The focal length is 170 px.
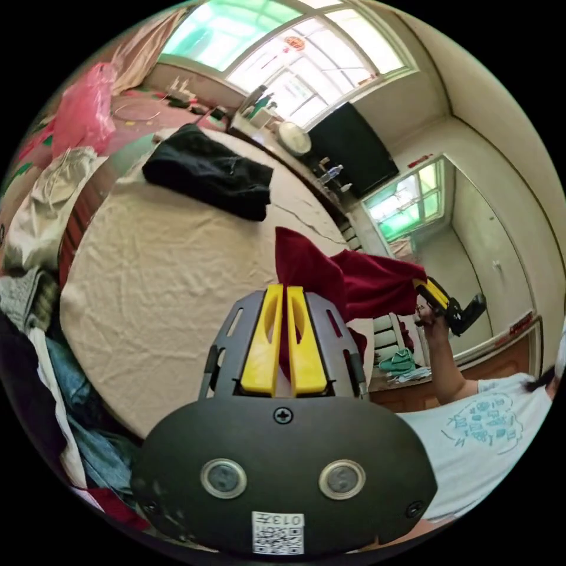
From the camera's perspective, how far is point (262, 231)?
18.96 inches

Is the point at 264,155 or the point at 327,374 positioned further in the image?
the point at 264,155

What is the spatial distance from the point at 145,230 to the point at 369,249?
1667 millimetres

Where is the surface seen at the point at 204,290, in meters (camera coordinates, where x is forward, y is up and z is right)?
(0.290, -0.004, -0.153)

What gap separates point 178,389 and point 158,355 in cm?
5.9

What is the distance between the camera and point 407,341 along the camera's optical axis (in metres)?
1.104

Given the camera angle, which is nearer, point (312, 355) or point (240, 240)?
point (312, 355)

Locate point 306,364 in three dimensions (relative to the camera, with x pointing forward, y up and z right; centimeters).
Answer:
(7.0, -3.4, 0.9)

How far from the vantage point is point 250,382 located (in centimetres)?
6.1

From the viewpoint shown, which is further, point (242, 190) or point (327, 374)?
point (242, 190)

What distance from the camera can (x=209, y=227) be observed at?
350mm

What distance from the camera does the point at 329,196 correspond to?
1320mm

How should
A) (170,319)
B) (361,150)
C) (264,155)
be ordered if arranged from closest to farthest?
(170,319)
(264,155)
(361,150)

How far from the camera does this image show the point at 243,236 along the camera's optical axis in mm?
418

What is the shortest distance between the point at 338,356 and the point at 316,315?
29mm

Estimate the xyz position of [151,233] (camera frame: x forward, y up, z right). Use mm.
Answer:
(245, 104, -255)

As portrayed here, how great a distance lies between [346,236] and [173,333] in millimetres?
1707

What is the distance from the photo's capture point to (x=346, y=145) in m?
1.112

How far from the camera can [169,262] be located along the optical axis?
0.258 metres

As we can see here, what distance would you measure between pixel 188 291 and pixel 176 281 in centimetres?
2.9

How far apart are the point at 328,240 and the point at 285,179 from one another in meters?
0.422

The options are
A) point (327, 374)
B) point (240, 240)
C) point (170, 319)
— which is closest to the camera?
point (327, 374)

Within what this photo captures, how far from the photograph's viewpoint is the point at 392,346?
3.813ft
